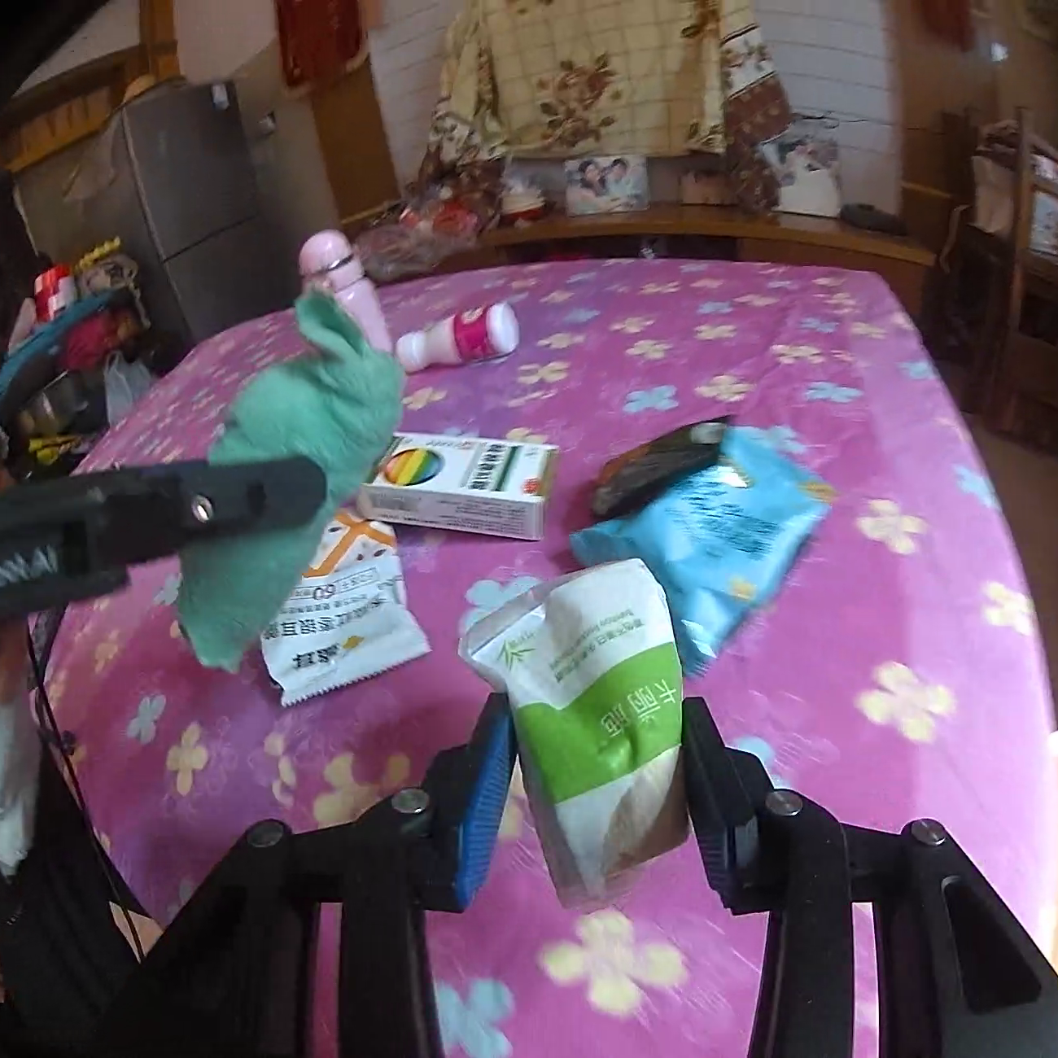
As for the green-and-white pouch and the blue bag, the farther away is the blue bag.
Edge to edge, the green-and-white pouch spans 3.9 centimeters.
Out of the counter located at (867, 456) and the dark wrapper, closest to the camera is the dark wrapper.
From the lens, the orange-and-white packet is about 22.2 centimeters away.
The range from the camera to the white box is 24.5 centimeters.
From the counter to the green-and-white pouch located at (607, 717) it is 26.8 centimeters.
